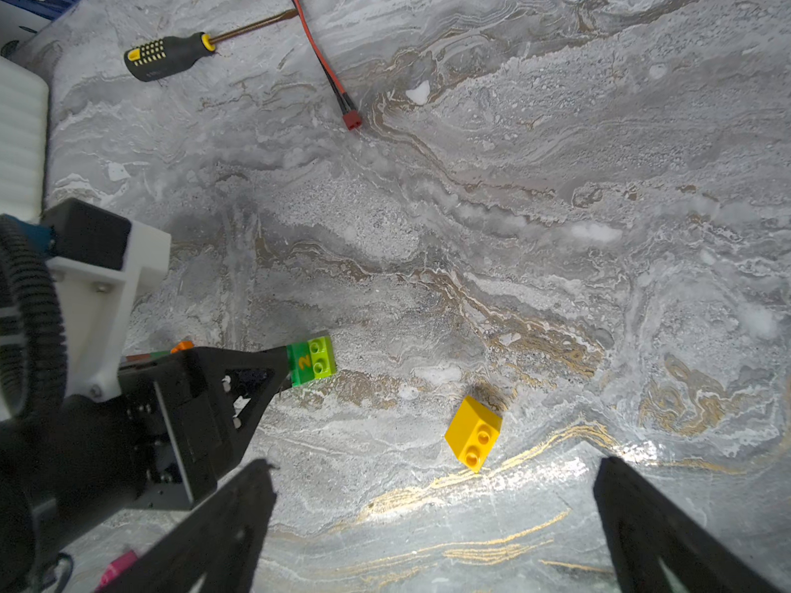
Question: How far is the yellow brick at (472, 434) in front of your fingers, counting only the gripper's forward direction, in inches?
Answer: 4.0 in.

Question: Is the yellow brick at (472, 434) located on the left relative to the gripper in this image?
Answer: No.

